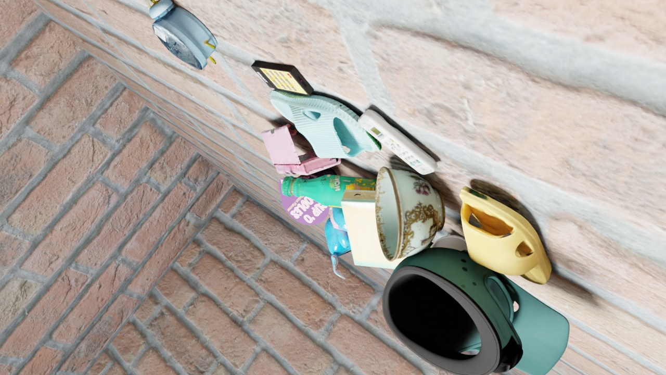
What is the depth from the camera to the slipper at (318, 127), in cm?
83.1
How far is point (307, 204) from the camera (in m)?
1.077
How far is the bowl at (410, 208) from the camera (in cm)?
80.7
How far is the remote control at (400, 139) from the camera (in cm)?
70.7
